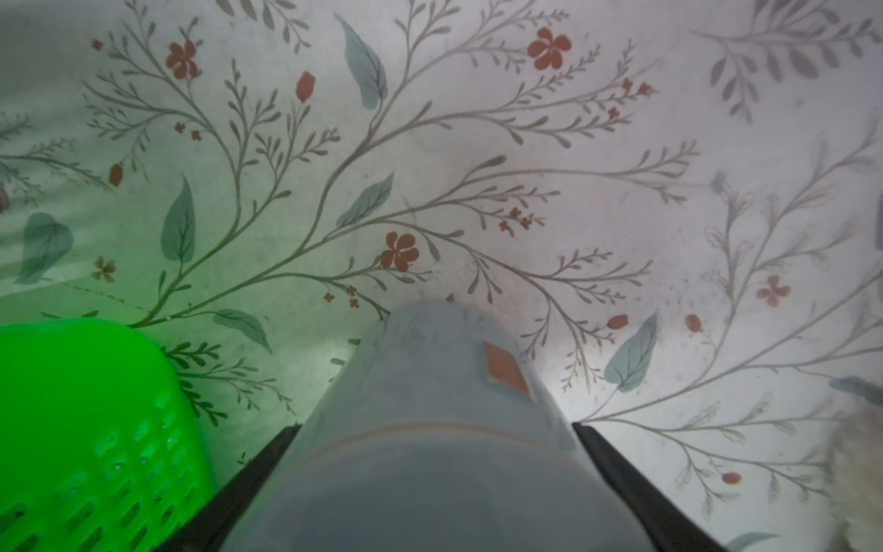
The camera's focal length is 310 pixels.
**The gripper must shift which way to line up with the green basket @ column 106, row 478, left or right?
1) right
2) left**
2

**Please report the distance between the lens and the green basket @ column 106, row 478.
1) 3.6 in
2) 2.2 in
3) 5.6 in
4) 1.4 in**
1

